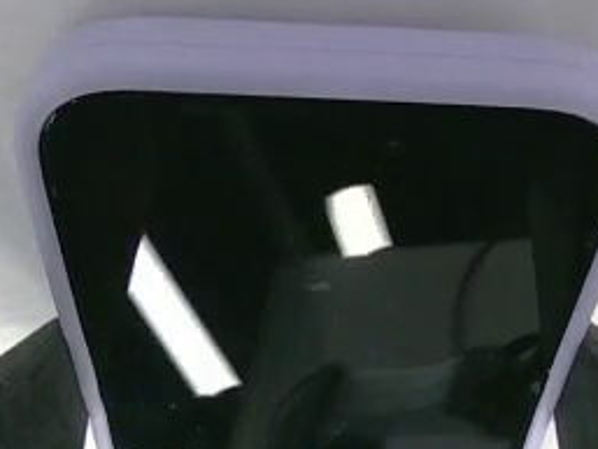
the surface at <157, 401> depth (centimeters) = 14.2
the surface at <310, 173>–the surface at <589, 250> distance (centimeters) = 3.8
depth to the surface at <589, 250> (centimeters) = 11.6
